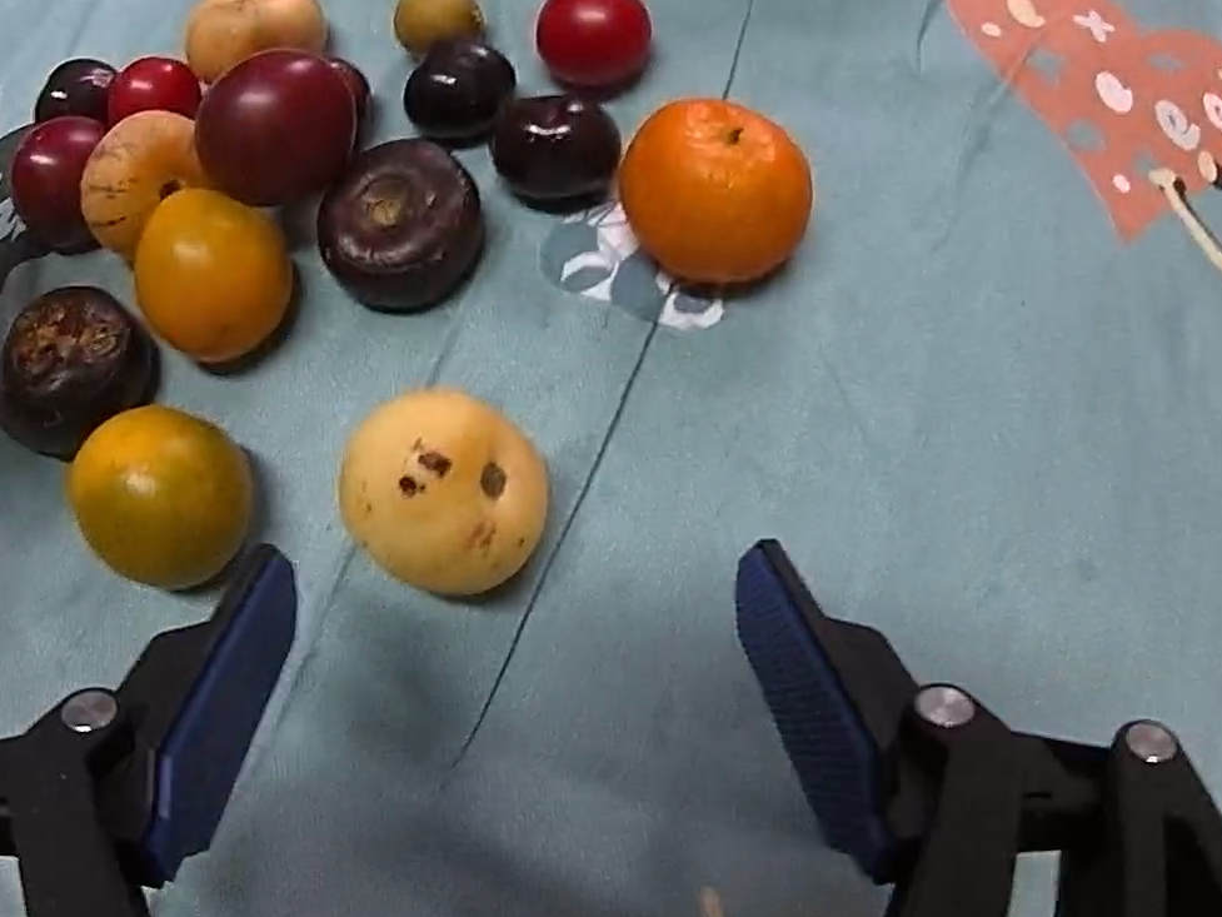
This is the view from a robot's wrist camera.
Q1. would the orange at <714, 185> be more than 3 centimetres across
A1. yes

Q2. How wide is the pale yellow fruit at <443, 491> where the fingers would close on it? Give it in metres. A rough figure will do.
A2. 0.04

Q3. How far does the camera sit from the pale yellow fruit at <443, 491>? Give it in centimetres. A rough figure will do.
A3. 13

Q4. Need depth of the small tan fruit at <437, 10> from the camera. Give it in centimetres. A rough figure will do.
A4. 21

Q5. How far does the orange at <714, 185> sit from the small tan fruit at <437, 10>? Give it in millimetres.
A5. 105

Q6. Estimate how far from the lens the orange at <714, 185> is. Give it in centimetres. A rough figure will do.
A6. 15

